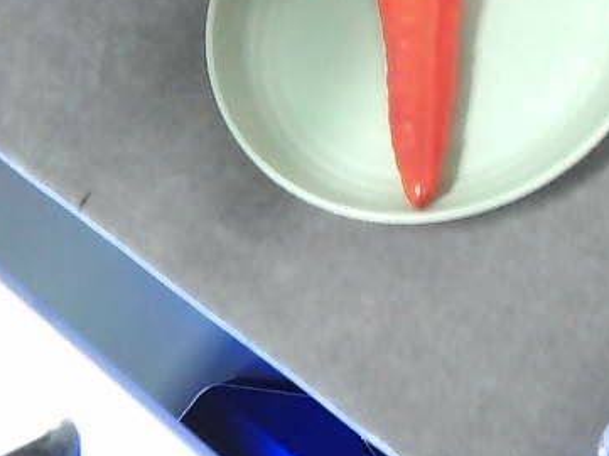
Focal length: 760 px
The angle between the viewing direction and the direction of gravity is 24°.
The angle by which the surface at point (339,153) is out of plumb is 73°.
